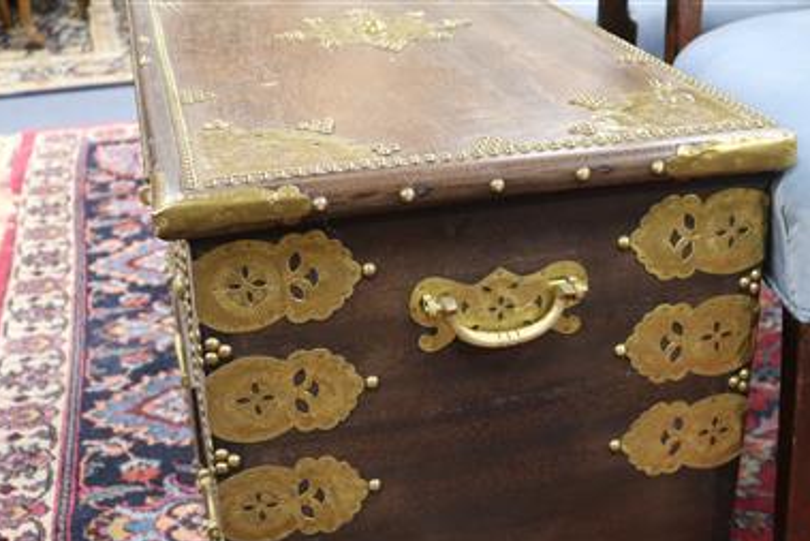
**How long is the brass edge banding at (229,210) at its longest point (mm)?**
116 millimetres

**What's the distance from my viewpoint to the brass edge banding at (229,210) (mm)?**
1185 millimetres

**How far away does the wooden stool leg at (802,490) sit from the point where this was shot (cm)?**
139.3 centimetres

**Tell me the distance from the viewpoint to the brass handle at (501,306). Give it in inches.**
51.0 inches

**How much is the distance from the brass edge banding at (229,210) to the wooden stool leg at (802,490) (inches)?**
21.6 inches

